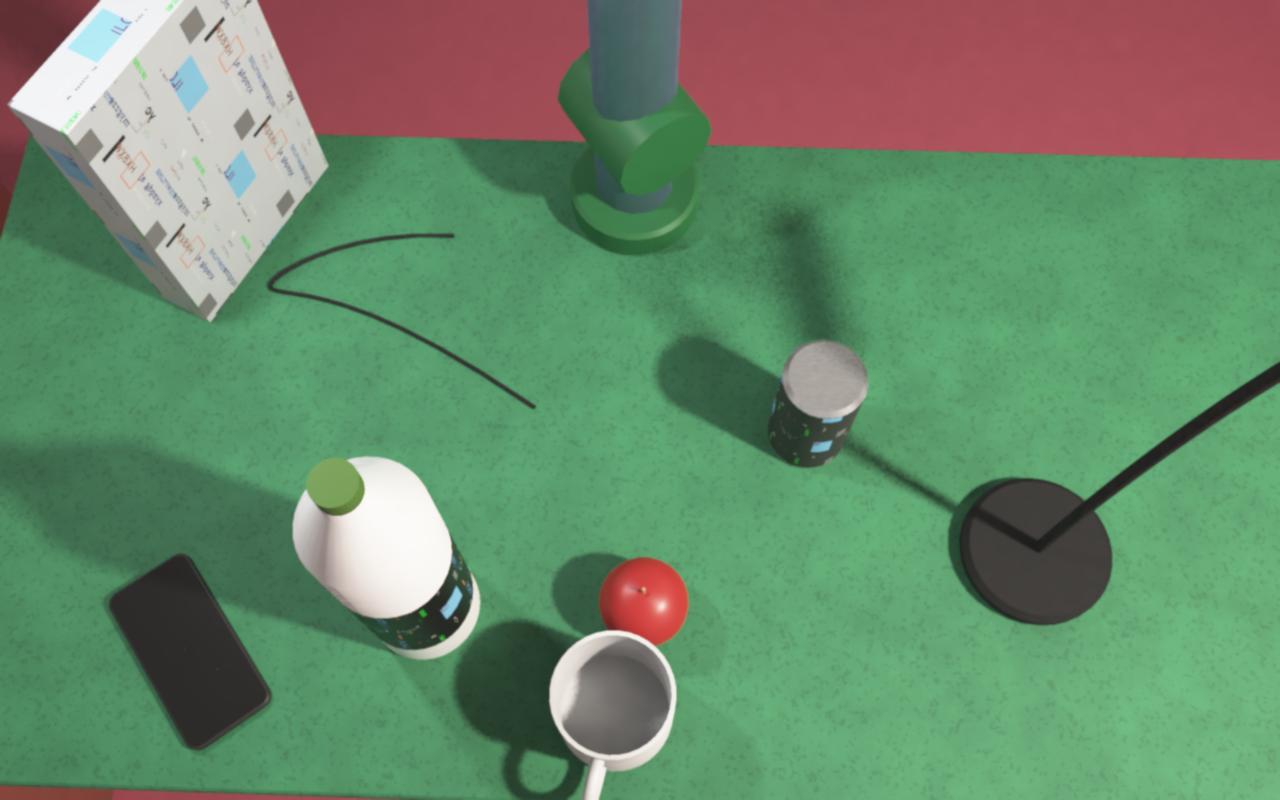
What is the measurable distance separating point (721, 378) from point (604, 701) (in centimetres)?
29.5

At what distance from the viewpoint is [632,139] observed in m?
0.924

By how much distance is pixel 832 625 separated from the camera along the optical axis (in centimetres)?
94.6

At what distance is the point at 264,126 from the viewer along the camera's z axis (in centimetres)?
99.1

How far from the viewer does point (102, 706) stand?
922 millimetres

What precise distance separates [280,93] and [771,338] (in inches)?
18.51

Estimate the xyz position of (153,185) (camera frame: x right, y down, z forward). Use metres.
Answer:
(-0.370, -0.163, 0.894)

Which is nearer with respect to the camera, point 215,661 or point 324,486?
point 324,486

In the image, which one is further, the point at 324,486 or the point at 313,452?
the point at 313,452

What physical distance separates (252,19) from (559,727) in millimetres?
587

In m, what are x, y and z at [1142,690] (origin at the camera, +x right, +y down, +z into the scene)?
(0.396, 0.229, 0.926)

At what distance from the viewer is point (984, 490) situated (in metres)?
0.990

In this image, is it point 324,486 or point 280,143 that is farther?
point 280,143

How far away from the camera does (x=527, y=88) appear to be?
1.991 metres

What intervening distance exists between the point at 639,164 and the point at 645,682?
1.354 feet

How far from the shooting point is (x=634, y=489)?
99.0cm

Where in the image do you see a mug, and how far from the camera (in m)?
(612,703), 0.919 m

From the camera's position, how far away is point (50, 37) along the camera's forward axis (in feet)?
6.670

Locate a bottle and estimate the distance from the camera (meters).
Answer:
[386, 555], 0.710 meters
